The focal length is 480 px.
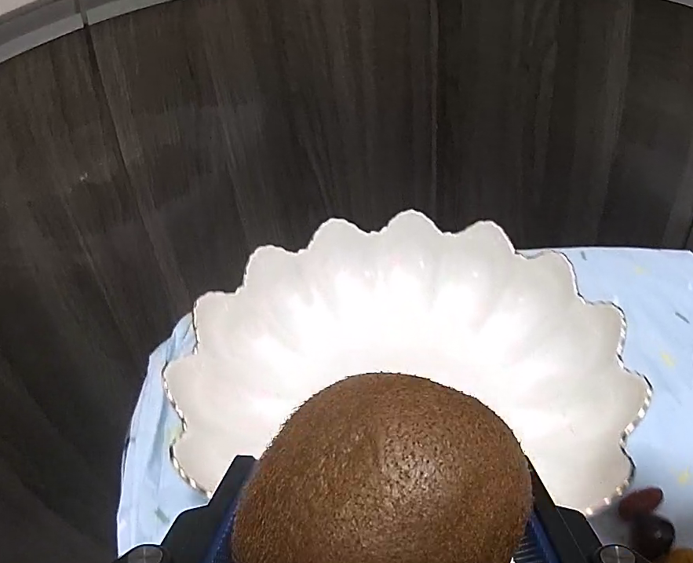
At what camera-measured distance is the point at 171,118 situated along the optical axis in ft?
1.359

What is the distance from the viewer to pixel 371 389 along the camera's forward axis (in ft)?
0.288

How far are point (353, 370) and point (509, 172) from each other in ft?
1.361

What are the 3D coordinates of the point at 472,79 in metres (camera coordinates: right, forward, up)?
(0.162, 0.595, 0.275)

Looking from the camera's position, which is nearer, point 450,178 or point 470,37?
point 470,37

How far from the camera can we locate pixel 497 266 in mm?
355

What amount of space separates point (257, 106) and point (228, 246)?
0.155m

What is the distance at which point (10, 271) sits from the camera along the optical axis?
0.353 meters

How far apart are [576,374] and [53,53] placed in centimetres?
46.4

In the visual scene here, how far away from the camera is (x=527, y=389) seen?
0.311m

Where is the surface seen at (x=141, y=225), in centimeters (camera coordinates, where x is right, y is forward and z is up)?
(-19.8, 43.7, 5.8)

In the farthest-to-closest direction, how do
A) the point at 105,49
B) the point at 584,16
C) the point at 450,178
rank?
the point at 450,178 → the point at 584,16 → the point at 105,49

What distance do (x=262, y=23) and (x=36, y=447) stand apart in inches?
19.56

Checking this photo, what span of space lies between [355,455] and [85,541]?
2.093 ft

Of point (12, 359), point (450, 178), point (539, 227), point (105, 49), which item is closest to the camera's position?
point (105, 49)

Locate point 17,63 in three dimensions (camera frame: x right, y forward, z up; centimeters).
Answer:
(-26.1, 29.0, 18.1)

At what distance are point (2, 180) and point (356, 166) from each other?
41.7 centimetres

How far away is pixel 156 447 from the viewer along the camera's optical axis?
0.975 ft

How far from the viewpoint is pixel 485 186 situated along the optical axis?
668mm

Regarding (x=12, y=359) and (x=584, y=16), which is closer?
(x=12, y=359)

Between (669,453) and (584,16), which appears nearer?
(669,453)

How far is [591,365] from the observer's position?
0.920 ft

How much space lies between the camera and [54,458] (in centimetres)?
44.4
